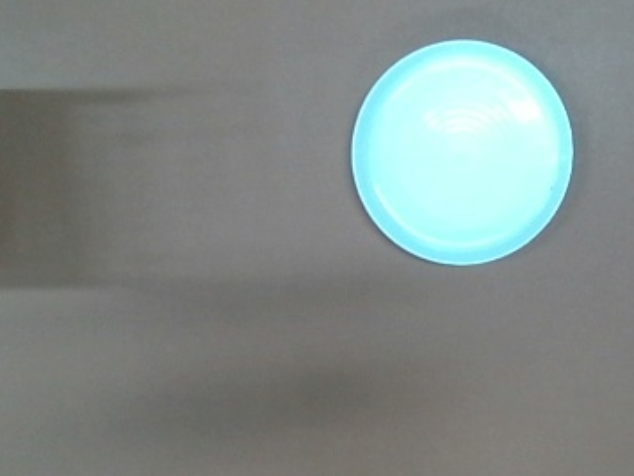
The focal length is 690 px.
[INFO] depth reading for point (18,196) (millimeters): 651
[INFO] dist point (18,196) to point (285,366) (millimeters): 277
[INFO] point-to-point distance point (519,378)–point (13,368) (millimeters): 463
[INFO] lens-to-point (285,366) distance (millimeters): 629
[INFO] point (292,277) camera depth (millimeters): 620
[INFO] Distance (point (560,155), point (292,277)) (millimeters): 254
